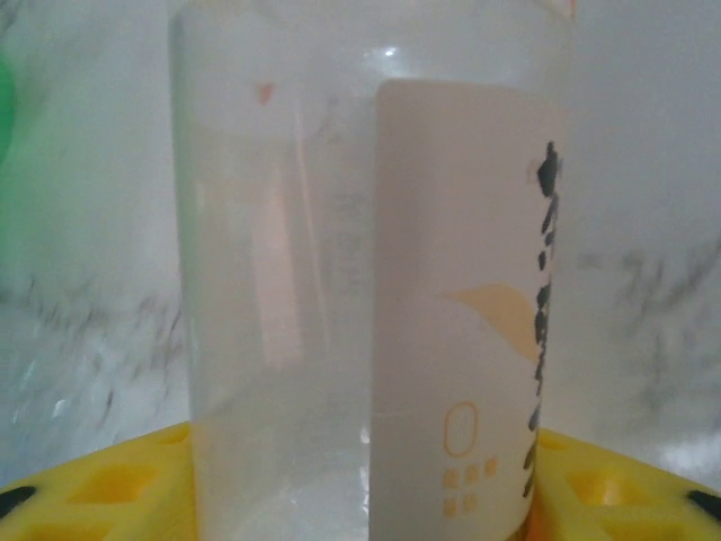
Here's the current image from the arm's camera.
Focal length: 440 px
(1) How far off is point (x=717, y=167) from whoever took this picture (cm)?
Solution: roughly 8.5 cm
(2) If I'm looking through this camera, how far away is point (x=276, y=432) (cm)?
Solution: roughly 6.3 cm
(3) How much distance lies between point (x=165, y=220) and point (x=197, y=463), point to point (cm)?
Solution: roughly 7.6 cm
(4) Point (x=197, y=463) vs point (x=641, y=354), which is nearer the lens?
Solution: point (x=197, y=463)
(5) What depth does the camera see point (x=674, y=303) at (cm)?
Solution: roughly 9.0 cm
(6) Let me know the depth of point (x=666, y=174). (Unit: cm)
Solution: roughly 8.7 cm
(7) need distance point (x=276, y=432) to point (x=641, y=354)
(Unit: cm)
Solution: roughly 7.8 cm
